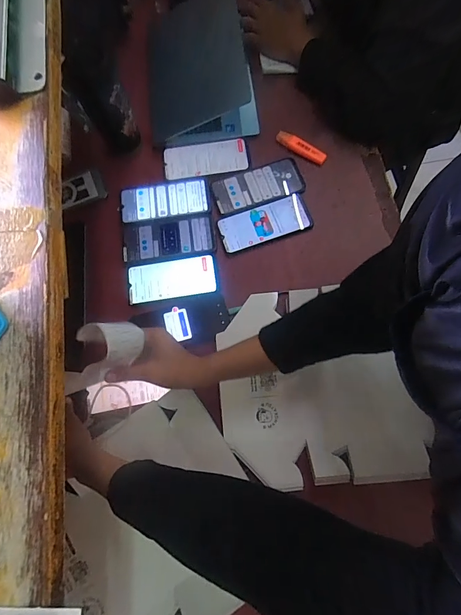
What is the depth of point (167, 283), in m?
0.622
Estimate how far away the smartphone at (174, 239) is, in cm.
64.8
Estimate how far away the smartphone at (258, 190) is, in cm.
66.6
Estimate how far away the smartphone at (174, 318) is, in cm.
60.0
